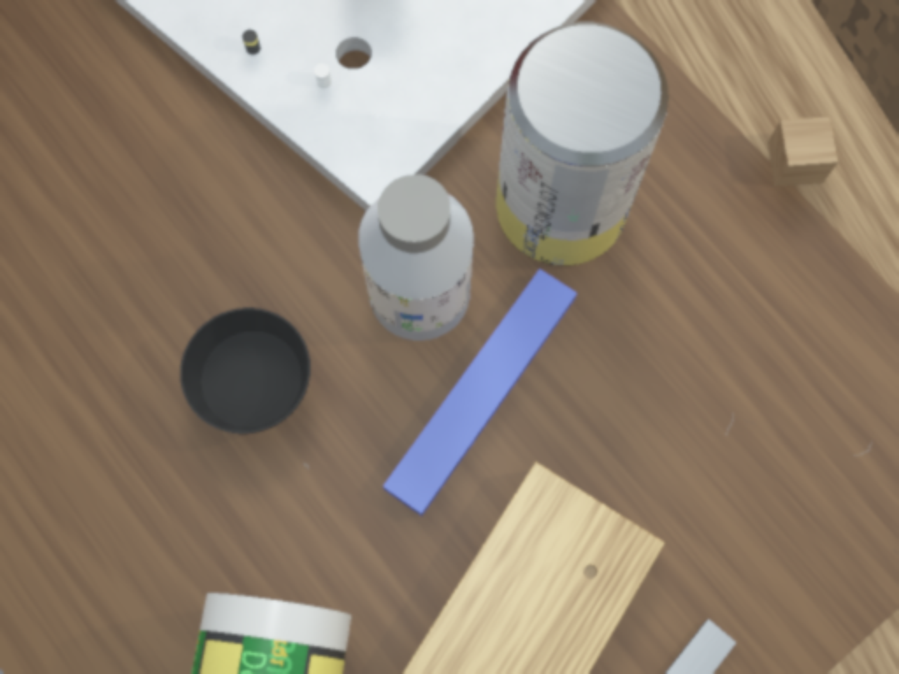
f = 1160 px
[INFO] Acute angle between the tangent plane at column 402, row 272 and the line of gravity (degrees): 30°
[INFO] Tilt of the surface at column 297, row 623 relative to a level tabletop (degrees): 25°
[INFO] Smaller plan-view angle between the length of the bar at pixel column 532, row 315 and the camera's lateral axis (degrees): 55°
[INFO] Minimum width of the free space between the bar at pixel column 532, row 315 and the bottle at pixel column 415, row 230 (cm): 1.8 cm
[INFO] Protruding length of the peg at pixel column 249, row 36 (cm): 1.2 cm
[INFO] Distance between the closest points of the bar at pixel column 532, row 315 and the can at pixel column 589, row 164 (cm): 0.6 cm
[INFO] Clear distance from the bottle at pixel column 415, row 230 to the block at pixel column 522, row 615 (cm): 7.9 cm
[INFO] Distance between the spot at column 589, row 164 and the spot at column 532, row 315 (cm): 11.3 cm
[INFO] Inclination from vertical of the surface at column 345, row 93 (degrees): 90°
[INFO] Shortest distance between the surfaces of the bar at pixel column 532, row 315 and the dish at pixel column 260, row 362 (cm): 5.4 cm
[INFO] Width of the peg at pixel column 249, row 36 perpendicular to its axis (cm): 0.8 cm
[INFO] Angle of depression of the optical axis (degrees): 73°
